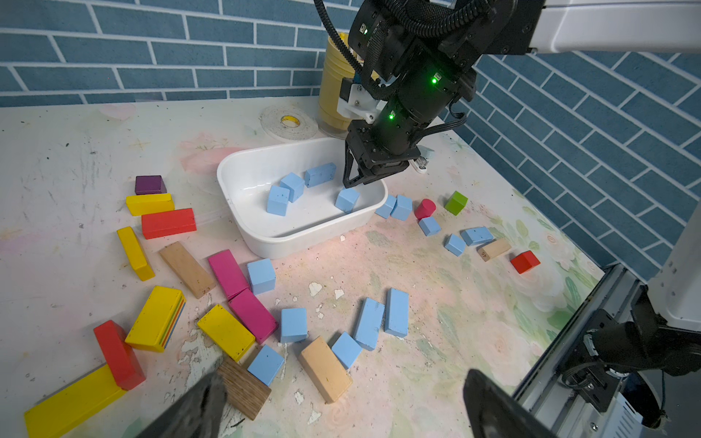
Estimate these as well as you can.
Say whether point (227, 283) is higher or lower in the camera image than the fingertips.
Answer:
In the camera image, point (227, 283) appears higher than the fingertips.
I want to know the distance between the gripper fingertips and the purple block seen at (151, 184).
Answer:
I estimate 14.7 inches.
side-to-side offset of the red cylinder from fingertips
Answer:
Should be 6.1 inches right.
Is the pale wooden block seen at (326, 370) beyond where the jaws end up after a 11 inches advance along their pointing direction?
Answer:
no
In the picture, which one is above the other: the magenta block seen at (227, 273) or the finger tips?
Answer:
In the picture, the magenta block seen at (227, 273) is above the finger tips.
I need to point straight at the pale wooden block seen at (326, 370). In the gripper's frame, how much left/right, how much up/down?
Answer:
It's 0.7 inches left and 6.1 inches down.
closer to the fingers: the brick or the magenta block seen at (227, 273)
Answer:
The closer one is the magenta block.
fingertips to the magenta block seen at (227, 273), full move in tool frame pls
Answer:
In the gripper's own frame, the offset from the fingertips to the magenta block seen at (227, 273) is 5.7 inches left, 3.7 inches down and 7.7 inches forward.
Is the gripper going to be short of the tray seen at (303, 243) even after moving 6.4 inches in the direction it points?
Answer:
yes
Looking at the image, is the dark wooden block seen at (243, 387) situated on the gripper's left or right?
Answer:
Looks like left.
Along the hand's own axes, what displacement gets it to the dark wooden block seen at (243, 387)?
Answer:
You'd move 4.0 inches left, 6.0 inches down and 3.7 inches forward.
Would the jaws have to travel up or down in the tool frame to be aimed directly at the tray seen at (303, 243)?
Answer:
To aim directly at the tray seen at (303, 243), the end effector must shift, in its own frame, down.
